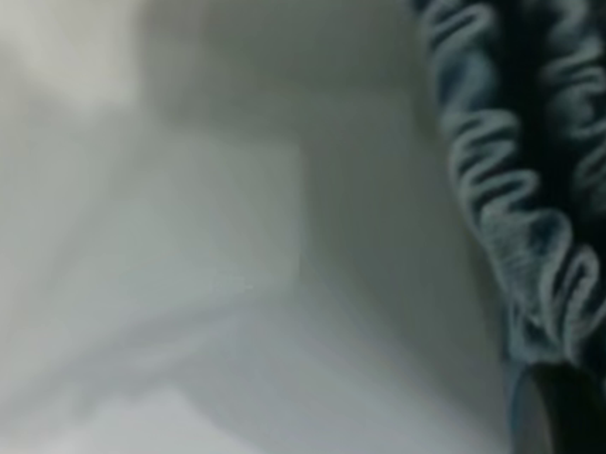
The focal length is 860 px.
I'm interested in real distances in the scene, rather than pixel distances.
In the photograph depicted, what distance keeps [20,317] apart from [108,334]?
1.7cm

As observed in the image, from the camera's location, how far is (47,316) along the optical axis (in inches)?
6.34

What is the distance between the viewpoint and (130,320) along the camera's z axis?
0.558 ft

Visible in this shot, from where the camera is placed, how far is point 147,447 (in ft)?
0.588

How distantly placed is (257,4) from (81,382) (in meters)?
0.081

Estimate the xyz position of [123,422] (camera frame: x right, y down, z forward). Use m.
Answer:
(-0.036, 0.039, 0.175)

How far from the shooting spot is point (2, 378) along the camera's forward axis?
0.522ft

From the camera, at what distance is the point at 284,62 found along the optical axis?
17.4cm

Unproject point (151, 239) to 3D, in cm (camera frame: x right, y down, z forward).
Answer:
(-2.9, 0.2, 16.8)

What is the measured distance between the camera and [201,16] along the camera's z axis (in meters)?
0.162

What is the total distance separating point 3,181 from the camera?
0.151 m

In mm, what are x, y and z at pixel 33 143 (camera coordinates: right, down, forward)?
(-47, -15, 152)

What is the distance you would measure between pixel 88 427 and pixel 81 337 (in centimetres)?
1.9

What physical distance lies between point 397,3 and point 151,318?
8.4 centimetres

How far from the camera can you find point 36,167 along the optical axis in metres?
0.153

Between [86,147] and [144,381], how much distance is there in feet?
0.162

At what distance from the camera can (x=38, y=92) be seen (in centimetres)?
15.0
